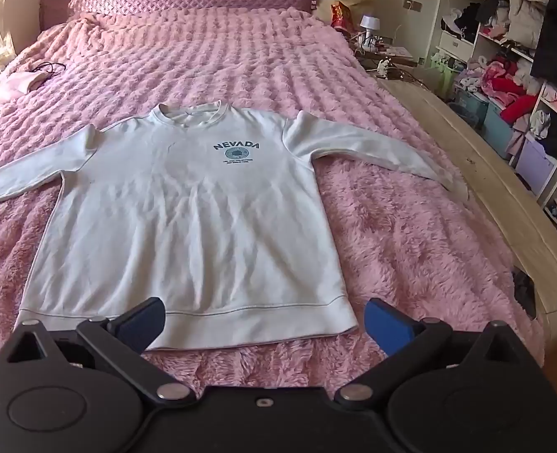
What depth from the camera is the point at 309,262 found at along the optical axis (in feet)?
1.376

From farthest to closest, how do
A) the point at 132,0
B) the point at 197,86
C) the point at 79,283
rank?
the point at 132,0 > the point at 197,86 > the point at 79,283

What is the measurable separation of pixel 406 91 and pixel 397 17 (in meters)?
1.428

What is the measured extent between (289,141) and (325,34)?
1.121 m

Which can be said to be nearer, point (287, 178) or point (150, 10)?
point (287, 178)

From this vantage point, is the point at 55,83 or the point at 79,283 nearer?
the point at 79,283

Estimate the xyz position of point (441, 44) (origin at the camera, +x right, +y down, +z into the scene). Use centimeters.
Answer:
(144.5, -158.7, 207.1)

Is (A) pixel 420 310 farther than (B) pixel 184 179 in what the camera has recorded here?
No

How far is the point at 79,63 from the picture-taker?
110.7 centimetres

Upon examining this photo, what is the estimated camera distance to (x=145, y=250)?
40.6 cm

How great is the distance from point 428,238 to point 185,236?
0.373 metres

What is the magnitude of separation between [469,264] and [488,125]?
191.7cm

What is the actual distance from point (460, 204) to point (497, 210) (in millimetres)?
223

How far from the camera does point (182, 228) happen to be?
1.459 feet

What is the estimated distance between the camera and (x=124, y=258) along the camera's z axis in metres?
0.396

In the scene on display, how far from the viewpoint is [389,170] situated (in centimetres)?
57.5

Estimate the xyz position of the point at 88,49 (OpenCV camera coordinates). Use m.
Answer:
(-1.025, -0.970, 1.236)

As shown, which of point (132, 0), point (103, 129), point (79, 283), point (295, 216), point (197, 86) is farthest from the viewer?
point (132, 0)

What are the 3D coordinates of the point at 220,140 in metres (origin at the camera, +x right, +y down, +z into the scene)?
(-0.123, -0.183, 0.631)

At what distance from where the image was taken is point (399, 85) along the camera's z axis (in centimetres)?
122.7

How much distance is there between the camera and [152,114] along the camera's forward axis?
26.91 inches

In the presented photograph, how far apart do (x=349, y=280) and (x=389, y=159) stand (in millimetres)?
317

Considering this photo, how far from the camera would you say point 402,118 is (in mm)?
853
